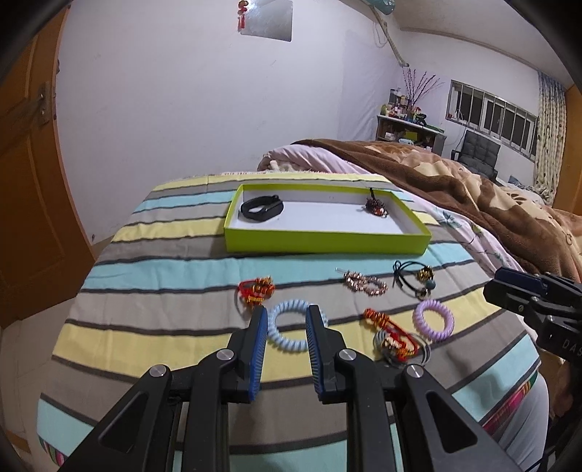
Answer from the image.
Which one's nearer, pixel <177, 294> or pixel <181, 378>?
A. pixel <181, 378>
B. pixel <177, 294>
A
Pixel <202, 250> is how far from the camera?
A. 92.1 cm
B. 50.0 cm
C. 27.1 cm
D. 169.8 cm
C
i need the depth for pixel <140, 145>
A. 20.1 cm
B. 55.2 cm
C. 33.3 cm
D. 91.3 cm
D
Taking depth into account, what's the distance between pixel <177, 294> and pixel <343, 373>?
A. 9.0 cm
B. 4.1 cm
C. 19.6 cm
C
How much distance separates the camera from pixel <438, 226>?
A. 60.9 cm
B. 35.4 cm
B
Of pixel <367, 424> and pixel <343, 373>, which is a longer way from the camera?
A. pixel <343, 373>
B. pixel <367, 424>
A
